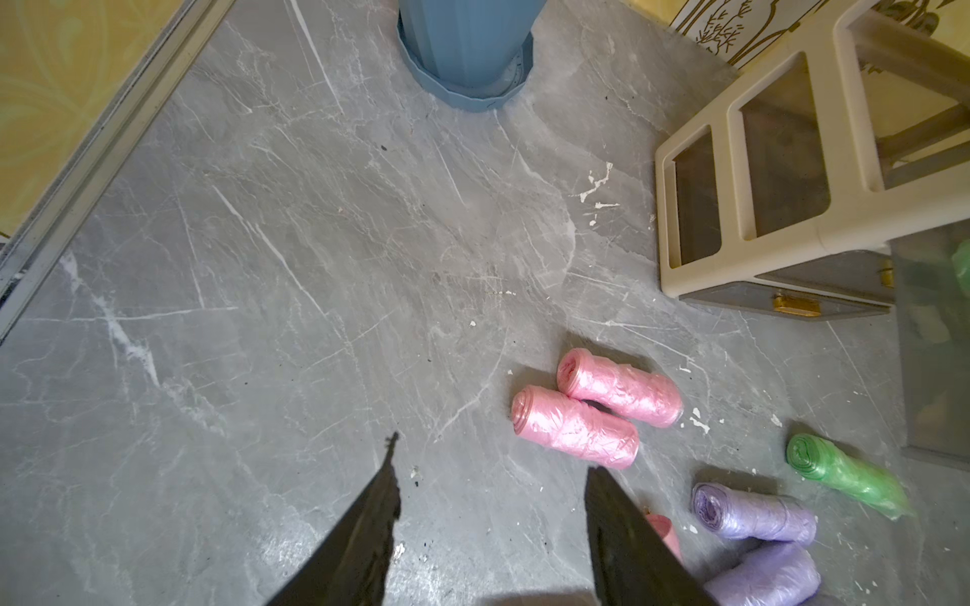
(1) From the tips of the fingers, how far is it to the pink roll at <557, 421> in cm?
Solution: About 17 centimetres from the pink roll at <557, 421>.
(2) The green roll at <816, 457> — depth in cm?
Solution: Roughly 32 centimetres from the viewpoint.
(3) is the gripper right of the green roll at <816, 457>
Write 1 for yes and 0 for no.
Solution: 0
